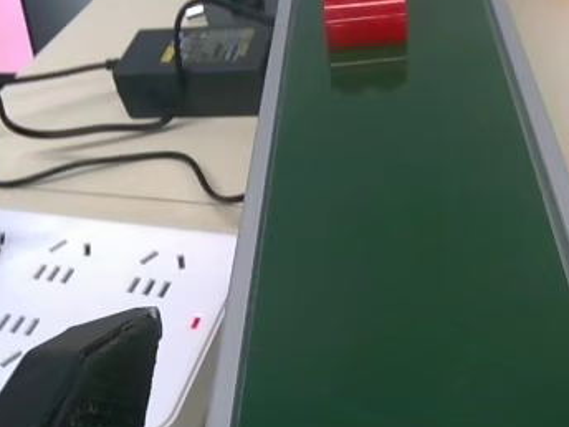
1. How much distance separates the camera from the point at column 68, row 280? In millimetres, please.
258
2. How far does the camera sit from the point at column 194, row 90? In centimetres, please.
36.5
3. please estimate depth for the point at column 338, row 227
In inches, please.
6.7
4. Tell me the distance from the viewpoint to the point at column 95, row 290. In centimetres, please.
25.1
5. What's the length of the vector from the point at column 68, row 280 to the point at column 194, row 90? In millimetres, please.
146
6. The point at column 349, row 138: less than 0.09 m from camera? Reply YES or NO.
NO
